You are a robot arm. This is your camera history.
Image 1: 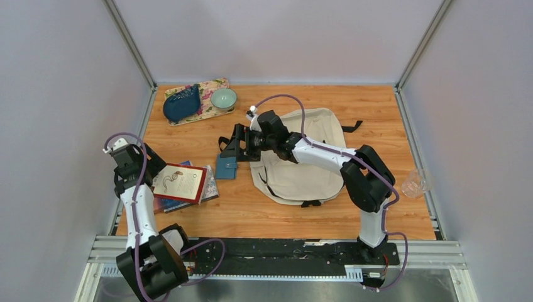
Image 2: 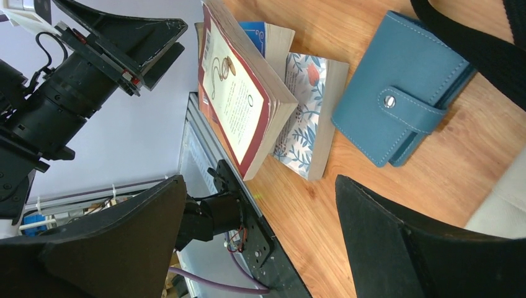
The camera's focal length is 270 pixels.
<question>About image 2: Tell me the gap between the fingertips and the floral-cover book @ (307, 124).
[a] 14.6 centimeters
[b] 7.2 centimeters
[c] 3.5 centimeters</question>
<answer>a</answer>
